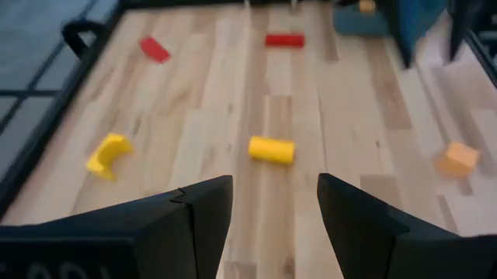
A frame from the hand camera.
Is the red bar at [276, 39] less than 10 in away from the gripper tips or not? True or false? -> False.
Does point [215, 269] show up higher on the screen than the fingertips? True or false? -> False.
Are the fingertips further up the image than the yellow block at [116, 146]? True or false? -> False.
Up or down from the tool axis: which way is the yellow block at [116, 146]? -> Down.
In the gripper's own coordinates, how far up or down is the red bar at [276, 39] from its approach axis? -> Up 3.0 in.
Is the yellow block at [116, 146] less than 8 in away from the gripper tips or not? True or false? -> False.
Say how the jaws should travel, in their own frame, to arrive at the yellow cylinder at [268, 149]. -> Right 0.5 in, then down 2.9 in, then forward 8.9 in.
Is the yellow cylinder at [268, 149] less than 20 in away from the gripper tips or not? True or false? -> True.
